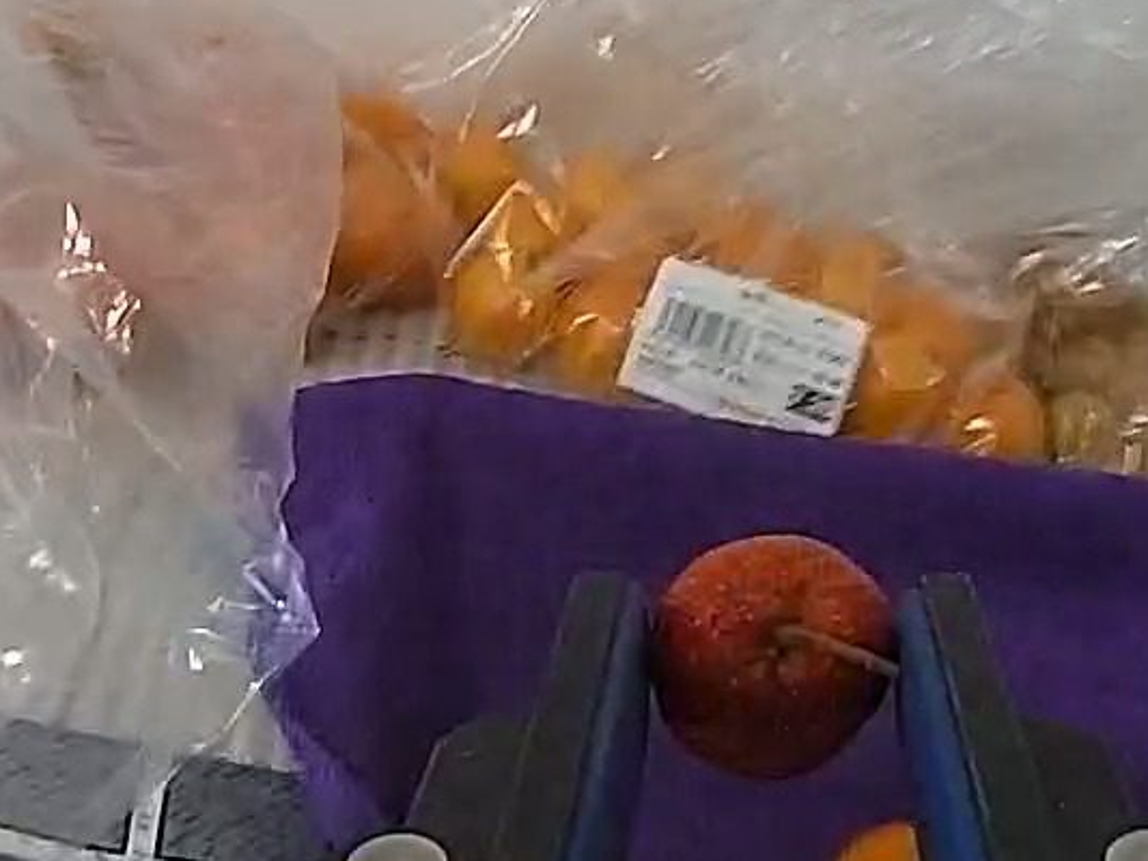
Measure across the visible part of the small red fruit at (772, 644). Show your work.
Real size ≈ 2.4 cm
Edges: (772, 534), (772, 782)
Size in the image = 782 − 534 = 248 px
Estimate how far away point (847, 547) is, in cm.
29.9
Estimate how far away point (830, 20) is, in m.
0.36
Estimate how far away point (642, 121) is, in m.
0.36
